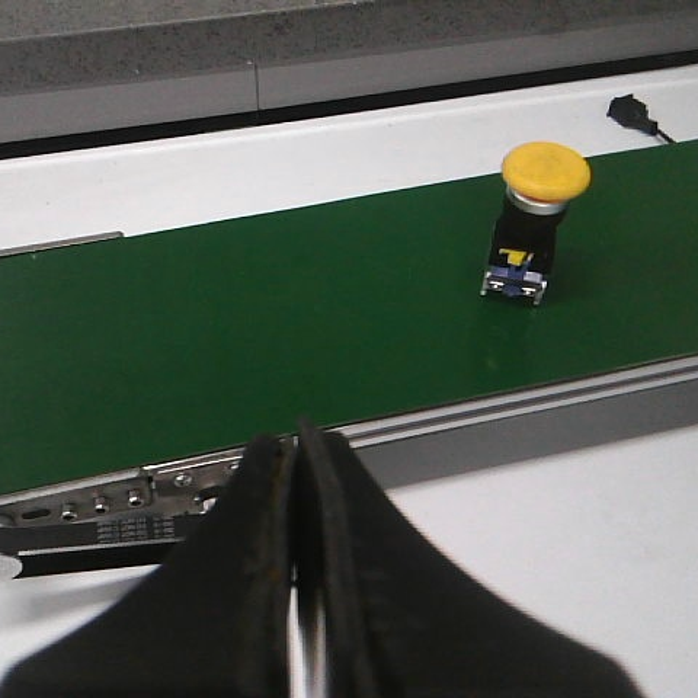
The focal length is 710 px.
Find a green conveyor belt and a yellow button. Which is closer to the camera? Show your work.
Green conveyor belt: at (169, 345), depth ≈ 35.5 cm
Yellow button: at (541, 170), depth ≈ 30.6 cm
Compare the depths: 30.6 < 35.5
Answer: yellow button
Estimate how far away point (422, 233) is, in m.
0.399
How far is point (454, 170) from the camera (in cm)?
54.0
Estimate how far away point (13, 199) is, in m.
0.533
